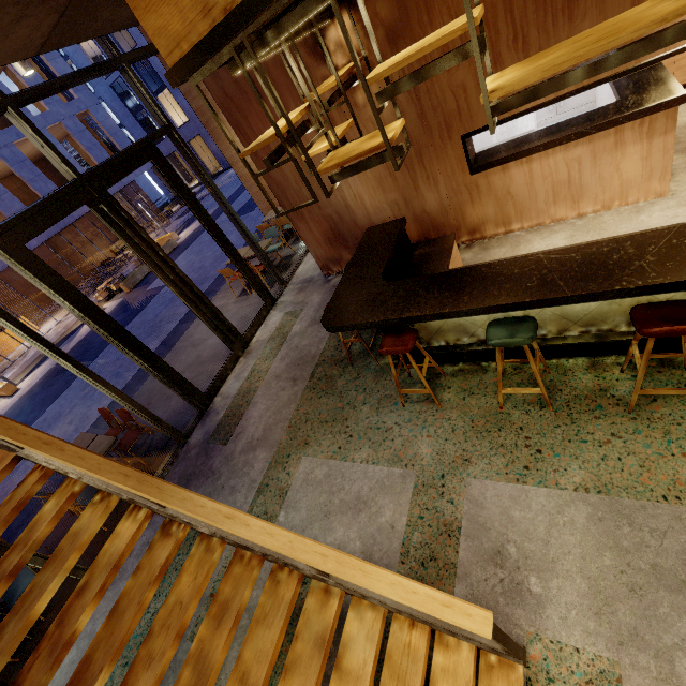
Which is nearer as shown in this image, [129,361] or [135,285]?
[129,361]

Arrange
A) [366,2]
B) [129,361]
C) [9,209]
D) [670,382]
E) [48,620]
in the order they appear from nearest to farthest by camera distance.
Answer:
[670,382]
[366,2]
[48,620]
[129,361]
[9,209]

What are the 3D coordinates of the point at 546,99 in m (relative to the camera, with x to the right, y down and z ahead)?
(2.42, -2.90, 4.08)

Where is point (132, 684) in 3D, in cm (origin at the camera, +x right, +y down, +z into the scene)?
(-124, 202, 203)

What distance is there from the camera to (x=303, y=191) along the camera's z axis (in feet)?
19.8

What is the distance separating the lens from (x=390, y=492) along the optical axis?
3461 millimetres

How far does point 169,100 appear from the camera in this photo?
3372 cm

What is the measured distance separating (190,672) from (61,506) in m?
1.44

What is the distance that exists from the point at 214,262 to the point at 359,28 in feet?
36.3

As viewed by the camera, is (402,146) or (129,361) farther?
(129,361)

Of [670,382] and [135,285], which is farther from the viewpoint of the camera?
[135,285]

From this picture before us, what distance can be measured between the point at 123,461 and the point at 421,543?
5.63m

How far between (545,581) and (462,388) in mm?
1863

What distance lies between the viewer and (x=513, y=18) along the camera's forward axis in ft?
12.0

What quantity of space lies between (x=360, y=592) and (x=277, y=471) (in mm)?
2382

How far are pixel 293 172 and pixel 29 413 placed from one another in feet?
42.0

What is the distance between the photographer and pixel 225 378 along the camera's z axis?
21.2ft

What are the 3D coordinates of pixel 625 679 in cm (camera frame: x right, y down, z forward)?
(166, 198, 202)

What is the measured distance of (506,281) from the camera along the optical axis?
299 centimetres

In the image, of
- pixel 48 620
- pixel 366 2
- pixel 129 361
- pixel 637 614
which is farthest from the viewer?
pixel 129 361

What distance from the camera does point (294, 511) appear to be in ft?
12.6

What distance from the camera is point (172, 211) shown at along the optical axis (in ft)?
107

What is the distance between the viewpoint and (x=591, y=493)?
269 centimetres
